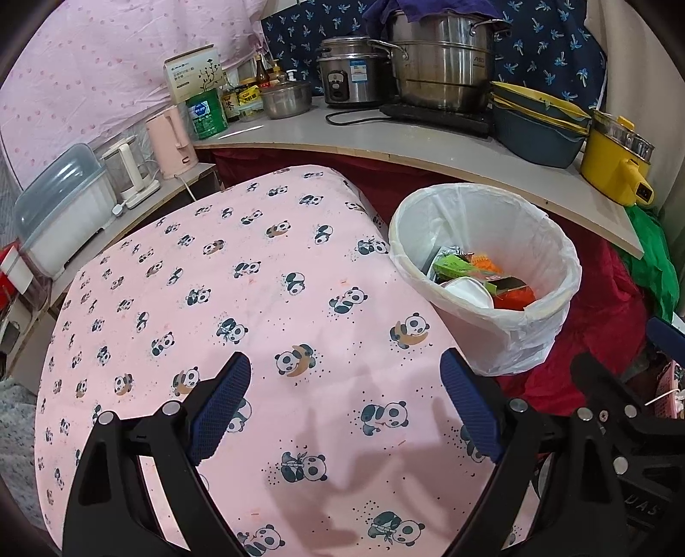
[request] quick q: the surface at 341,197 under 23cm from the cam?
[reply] Nope.
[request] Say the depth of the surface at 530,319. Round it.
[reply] 19cm.
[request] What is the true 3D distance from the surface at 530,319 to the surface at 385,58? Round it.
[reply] 82cm.
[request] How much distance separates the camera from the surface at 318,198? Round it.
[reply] 39cm.
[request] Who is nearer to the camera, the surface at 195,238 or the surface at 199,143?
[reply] The surface at 195,238.
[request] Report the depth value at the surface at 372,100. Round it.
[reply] 69cm.
